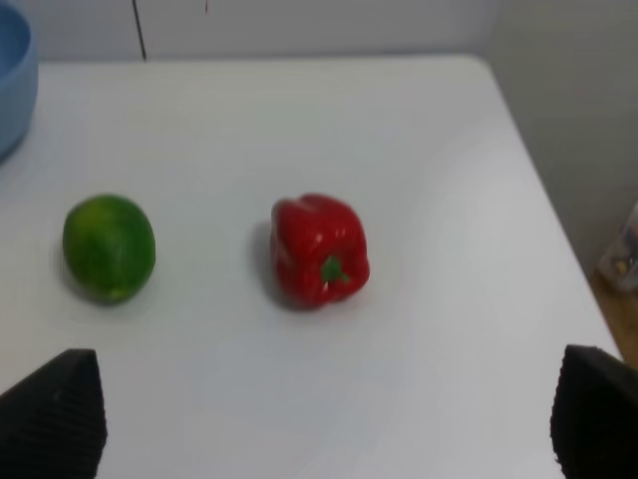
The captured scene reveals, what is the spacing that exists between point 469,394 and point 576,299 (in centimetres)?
13.0

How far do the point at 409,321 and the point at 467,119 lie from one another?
0.886 ft

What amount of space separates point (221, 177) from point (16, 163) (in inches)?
7.40

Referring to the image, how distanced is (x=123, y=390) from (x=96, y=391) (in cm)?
32.3

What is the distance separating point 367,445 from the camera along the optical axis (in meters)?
0.40

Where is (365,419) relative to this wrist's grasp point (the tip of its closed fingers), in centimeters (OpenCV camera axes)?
(2.8, 8.9, 29.1)

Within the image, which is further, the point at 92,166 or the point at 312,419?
the point at 92,166

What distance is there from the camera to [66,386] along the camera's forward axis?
101mm

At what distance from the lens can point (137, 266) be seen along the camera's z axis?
437 millimetres

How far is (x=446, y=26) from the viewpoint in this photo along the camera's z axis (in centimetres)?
68.2

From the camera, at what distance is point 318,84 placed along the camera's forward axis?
0.66 m

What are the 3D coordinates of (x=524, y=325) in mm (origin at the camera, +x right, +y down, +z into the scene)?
(160, 63, 464)

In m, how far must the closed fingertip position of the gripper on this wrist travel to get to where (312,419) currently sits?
0.30

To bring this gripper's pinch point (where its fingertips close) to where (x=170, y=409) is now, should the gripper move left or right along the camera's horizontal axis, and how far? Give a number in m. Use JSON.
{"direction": "left", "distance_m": 0.103}

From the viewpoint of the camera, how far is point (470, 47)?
0.71m

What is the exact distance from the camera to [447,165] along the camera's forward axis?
58.6 cm

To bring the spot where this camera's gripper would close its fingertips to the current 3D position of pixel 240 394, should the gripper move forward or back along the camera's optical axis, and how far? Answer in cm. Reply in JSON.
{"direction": "forward", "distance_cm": 29.9}

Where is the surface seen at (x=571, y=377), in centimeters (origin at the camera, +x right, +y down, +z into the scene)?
(4.8, 2.5, 11.5)

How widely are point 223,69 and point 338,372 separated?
393 millimetres

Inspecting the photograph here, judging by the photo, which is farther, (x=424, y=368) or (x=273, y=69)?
(x=273, y=69)

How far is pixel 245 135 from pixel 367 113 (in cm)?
13.2

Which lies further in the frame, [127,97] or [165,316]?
[127,97]

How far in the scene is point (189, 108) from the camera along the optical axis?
0.62 m

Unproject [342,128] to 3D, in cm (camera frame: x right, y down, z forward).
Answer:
(2.6, -11.8, 61.6)

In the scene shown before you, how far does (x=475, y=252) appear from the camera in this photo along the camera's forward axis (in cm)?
51.3
